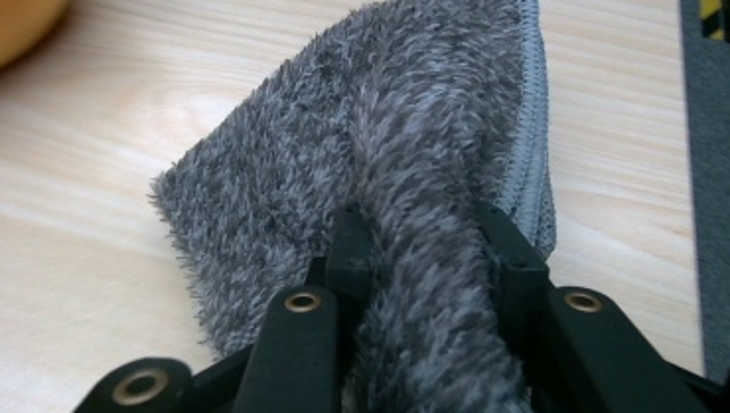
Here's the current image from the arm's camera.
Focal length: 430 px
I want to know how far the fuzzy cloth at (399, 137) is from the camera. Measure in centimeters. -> Around 9.4 cm.
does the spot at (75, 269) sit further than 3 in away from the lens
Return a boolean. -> True
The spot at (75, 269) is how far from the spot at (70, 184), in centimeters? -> Around 3.8 cm.
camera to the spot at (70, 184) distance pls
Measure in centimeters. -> Around 17.5 cm.
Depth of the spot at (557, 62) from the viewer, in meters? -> Around 0.200 m.
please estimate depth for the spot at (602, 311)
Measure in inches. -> Around 2.6 in.
